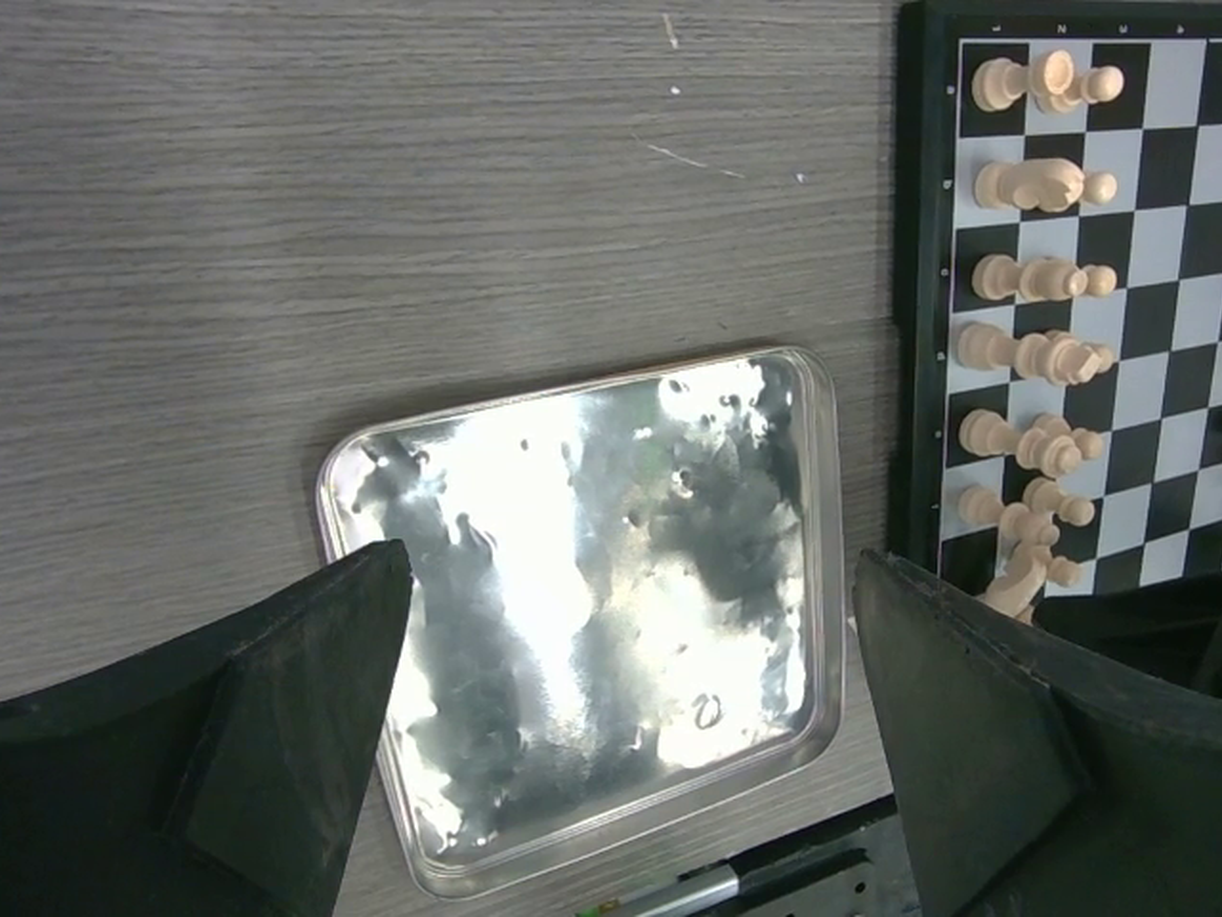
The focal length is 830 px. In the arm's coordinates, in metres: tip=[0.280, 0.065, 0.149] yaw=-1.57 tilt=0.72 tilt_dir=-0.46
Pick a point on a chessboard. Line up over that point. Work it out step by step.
Chessboard: at (1213, 123)
Going straight down, the gripper lands at: (481, 425)
Error right in the image ≈ 0.309 m
Error up in the image ≈ 0.109 m
Image right, in the arm's axes = (cos(yaw), sin(yaw)) = (cos(-1.57), sin(-1.57)) = (0.001, -1.000)
Image up, in the arm's axes = (-sin(yaw), cos(yaw)) = (1.000, 0.001)
Move = error right × image right + error up × image up = 0.309 × (0.001, -1.000) + 0.109 × (1.000, 0.001) = (0.109, -0.309) m
New position = tip + move = (0.280, 0.065) + (0.109, -0.309) = (0.389, -0.244) m
Length of the move = √(0.109² + (-0.309)²) = 0.328 m
Lined up already (within 0.02 m)? 0.328 ≥ 0.02, so no
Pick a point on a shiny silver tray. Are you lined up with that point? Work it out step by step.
Shiny silver tray: at (611, 507)
Going straight down, the gripper lands at: (481, 425)
Error right in the image ≈ 0.045 m
Error up in the image ≈ -0.034 m
Image right, in the arm's axes = (cos(yaw), sin(yaw)) = (cos(-1.57), sin(-1.57)) = (0.001, -1.000)
Image up, in the arm's axes = (-sin(yaw), cos(yaw)) = (1.000, 0.001)
Move = error right × image right + error up × image up = 0.045 × (0.001, -1.000) + (-0.034) × (1.000, 0.001) = (-0.034, -0.045) m
New position = tip + move = (0.280, 0.065) + (-0.034, -0.045) = (0.246, 0.020) m
Length of the move = √((-0.034)² + (-0.045)²) = 0.056 m
Lined up (within 0.02 m)? 0.056 ≥ 0.02, so no
